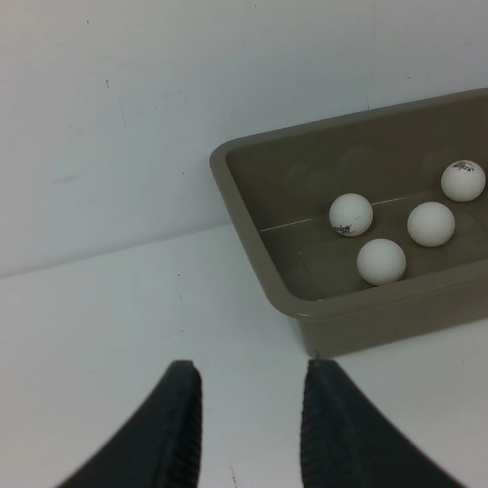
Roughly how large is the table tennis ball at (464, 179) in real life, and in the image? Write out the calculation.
Actual size ~ 3.9 cm
Opposite edges: (448, 196), (478, 166)
Apparent size = sqrt((478 - 448)**2 + (196 - 166)**2) = 42 px
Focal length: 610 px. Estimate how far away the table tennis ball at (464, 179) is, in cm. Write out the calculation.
Distance = focal length * actual size / apparent size = 610 * 3.9 / 42 = 56.6 cm
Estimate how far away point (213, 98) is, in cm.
51.6
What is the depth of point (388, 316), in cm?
42.7
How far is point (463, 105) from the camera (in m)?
0.570
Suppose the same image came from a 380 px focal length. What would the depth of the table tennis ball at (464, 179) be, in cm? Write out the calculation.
Distance = focal length * actual size / apparent size = 380 * 3.9 / 42 = 35.3 cm
